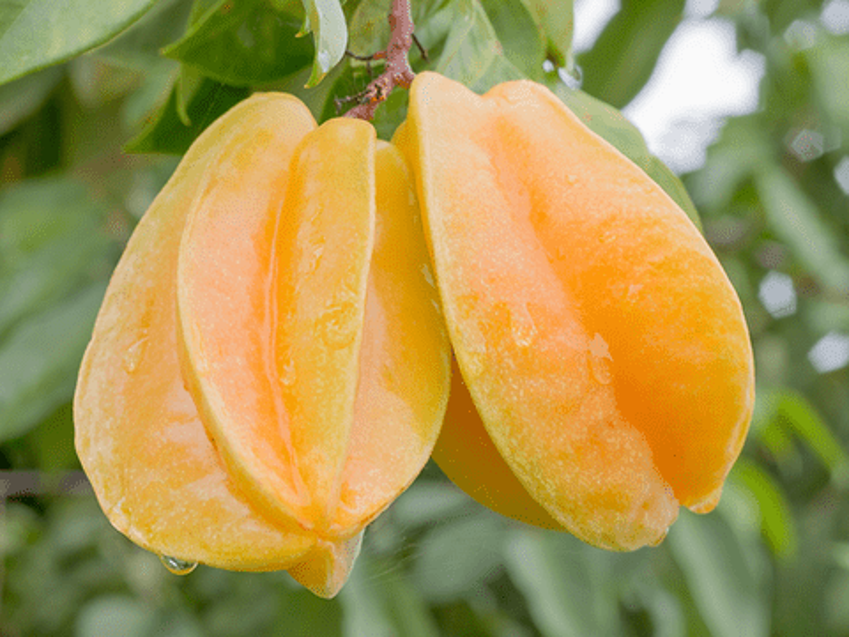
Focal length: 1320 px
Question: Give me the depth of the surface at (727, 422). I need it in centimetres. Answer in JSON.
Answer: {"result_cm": 25.3}

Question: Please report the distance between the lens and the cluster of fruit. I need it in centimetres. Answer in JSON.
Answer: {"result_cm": 25.9}

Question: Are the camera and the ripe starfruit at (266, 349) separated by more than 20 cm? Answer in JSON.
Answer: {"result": true}

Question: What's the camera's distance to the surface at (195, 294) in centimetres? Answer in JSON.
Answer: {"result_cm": 25.4}

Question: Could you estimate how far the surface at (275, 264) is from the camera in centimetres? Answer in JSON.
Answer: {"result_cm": 27.2}

